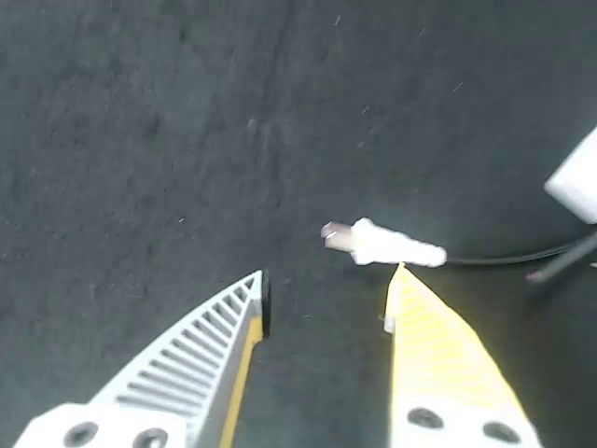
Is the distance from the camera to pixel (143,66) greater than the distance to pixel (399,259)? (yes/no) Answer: Yes.
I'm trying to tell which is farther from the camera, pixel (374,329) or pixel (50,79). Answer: Pixel (50,79).
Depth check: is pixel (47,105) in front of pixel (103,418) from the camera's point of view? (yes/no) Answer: No.
